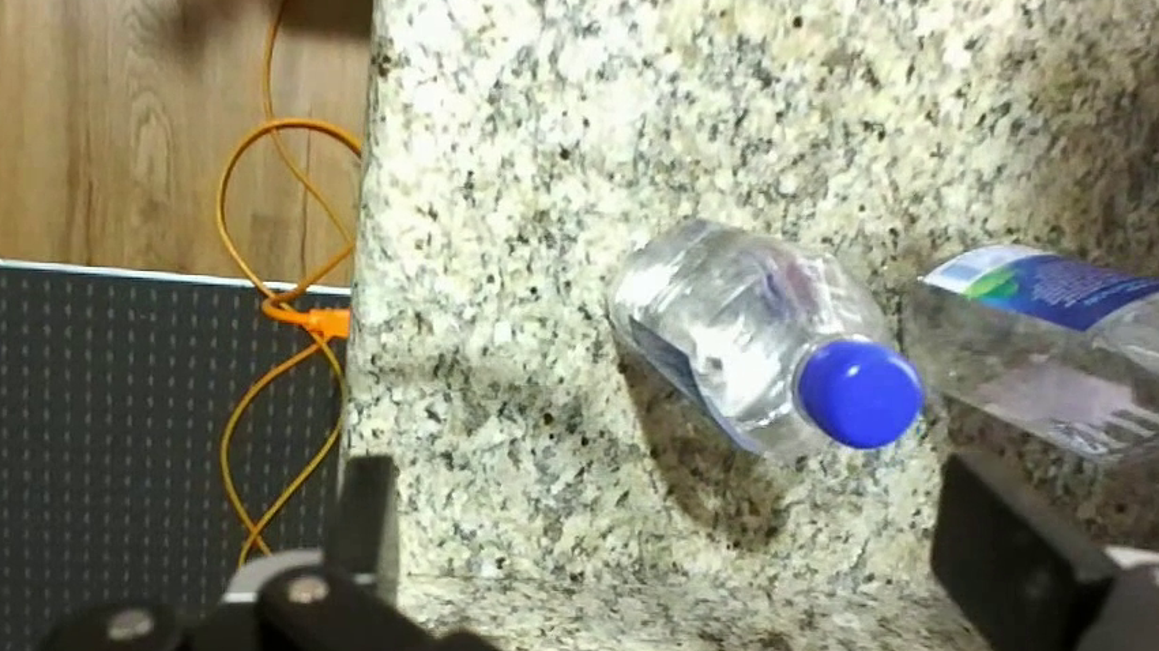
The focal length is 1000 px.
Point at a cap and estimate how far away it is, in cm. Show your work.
Pixel: (858, 387)
Edge pixels: (817, 349), (901, 433)
Size in pixels = √((901 − 817)² + (433 − 349)²) = 119 px
True size ≈ 3.4 cm
Depth = focal length × true size ÷ size in pixels = 1000 × 3.4 ÷ 119 = 28.6 cm
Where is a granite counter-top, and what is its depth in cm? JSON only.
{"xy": [895, 85], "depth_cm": 44.7}
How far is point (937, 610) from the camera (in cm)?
50.5
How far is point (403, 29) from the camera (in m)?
0.413
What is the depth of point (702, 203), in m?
0.450
